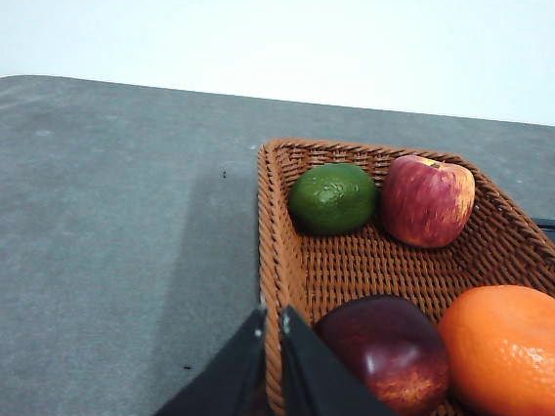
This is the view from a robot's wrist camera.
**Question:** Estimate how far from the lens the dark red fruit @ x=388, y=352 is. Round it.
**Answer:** 19 centimetres

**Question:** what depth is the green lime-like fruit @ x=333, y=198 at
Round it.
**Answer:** 34 centimetres

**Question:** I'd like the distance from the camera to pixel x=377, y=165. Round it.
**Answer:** 41 centimetres

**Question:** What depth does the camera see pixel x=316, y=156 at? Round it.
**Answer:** 40 centimetres

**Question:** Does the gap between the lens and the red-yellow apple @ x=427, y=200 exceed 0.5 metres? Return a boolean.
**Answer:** false

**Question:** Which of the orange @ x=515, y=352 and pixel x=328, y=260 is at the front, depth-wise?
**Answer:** the orange @ x=515, y=352

